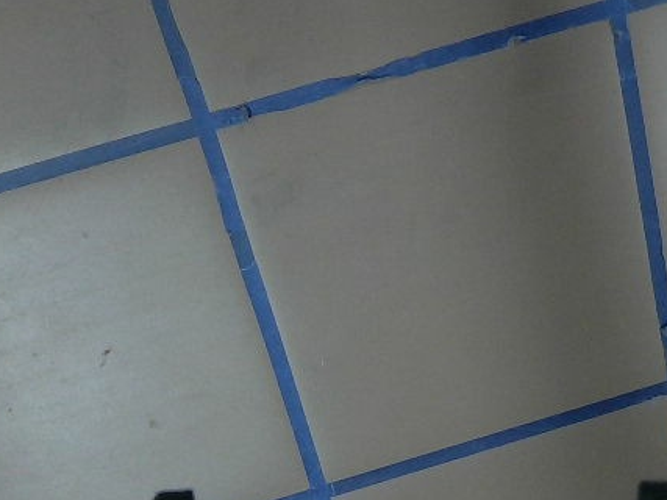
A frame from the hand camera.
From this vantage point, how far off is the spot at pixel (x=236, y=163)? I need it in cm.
40.7
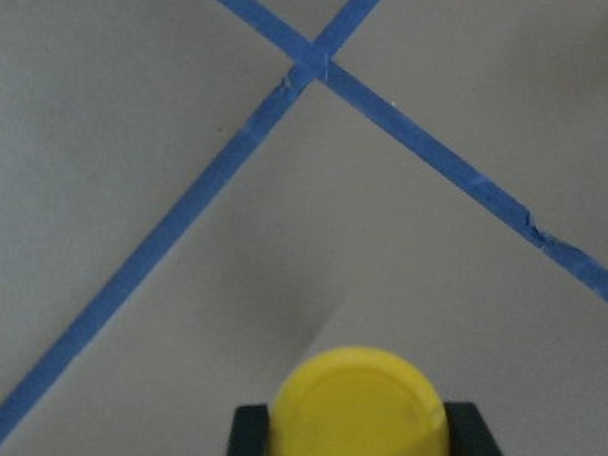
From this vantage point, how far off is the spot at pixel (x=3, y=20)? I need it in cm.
28.1
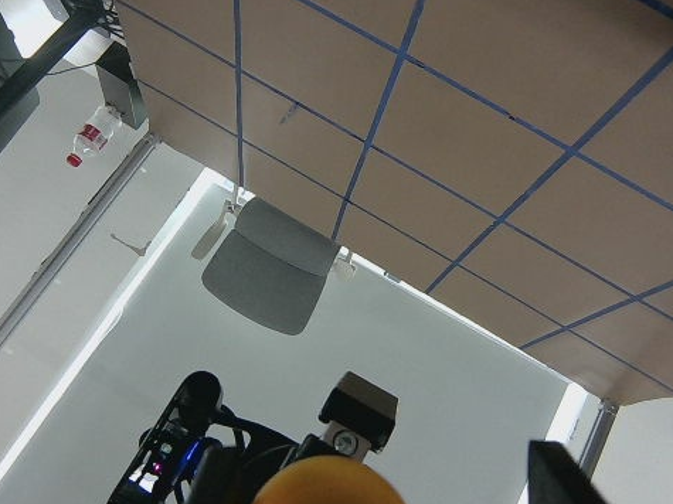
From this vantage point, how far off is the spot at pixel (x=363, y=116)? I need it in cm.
97.5
